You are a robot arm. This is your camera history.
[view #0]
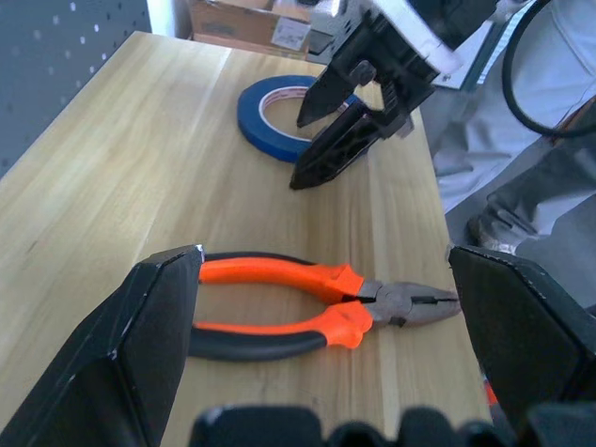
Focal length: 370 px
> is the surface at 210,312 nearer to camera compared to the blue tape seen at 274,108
Yes.
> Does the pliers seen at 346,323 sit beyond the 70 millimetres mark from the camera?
Yes.
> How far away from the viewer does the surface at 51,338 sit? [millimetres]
179 millimetres.
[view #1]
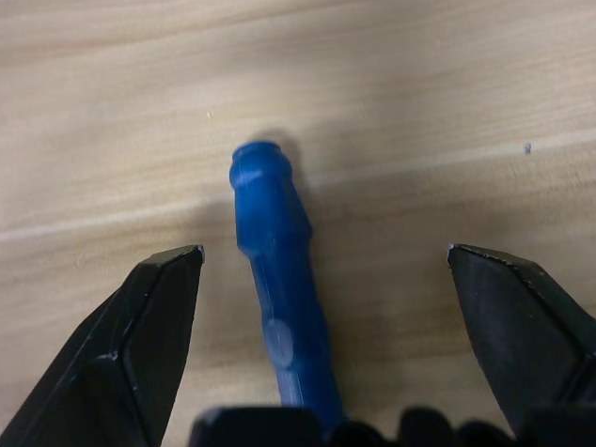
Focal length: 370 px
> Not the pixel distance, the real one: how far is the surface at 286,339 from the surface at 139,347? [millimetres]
40 millimetres.
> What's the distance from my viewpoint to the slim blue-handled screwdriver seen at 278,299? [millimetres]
99 millimetres.
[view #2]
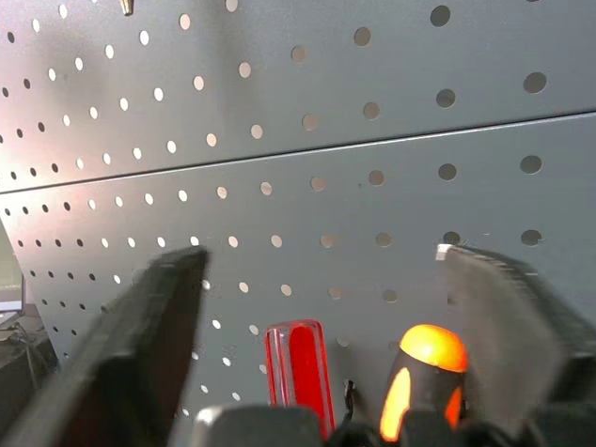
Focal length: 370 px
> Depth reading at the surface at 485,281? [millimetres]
84 millimetres.
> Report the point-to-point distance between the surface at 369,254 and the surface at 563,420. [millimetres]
124 millimetres.
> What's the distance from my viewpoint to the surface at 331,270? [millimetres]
189 millimetres.
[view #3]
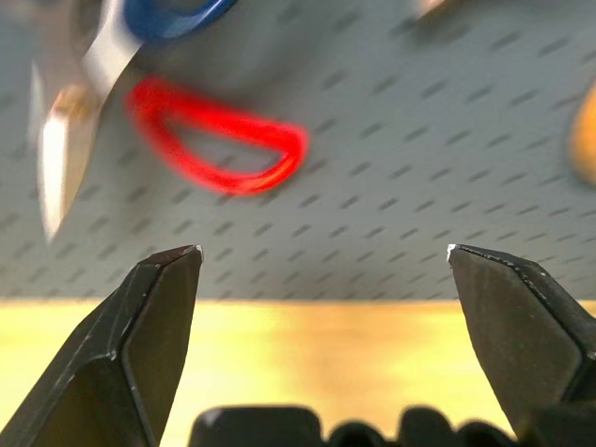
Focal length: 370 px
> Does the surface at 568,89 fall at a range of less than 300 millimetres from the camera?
Yes.
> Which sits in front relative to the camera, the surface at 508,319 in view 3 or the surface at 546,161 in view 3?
The surface at 508,319 in view 3.
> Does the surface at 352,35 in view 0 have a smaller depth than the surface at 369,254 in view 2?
No.
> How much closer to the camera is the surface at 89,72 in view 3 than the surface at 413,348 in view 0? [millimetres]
51 millimetres.
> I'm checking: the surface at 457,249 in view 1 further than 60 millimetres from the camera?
Yes.
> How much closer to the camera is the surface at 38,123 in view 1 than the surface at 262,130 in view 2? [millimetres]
44 millimetres.
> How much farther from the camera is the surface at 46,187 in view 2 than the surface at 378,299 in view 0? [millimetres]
67 millimetres.
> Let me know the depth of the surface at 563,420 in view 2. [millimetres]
54 millimetres.
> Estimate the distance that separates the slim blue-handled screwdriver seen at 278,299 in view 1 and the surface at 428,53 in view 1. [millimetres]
100 millimetres.
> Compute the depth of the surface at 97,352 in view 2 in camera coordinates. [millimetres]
61 millimetres.
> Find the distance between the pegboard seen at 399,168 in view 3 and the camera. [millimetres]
208 millimetres.
